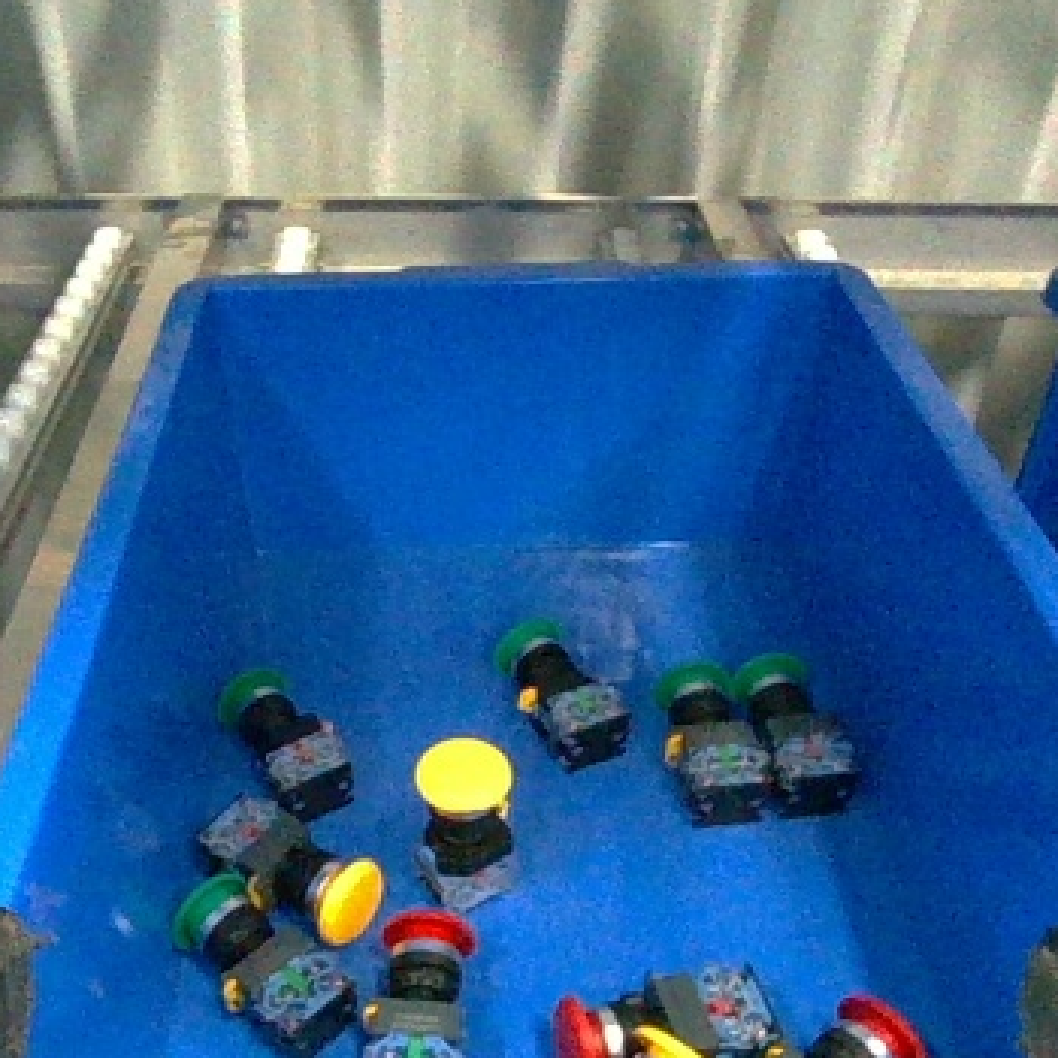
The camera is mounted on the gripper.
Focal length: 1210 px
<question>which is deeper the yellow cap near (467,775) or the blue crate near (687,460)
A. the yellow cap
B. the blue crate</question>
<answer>B. the blue crate</answer>
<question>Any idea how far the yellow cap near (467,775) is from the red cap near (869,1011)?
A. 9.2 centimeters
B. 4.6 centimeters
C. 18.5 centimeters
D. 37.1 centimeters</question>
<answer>C. 18.5 centimeters</answer>
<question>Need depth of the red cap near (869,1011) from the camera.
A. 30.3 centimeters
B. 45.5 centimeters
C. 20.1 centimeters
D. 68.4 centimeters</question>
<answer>B. 45.5 centimeters</answer>
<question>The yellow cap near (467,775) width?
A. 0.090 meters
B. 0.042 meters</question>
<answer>B. 0.042 meters</answer>
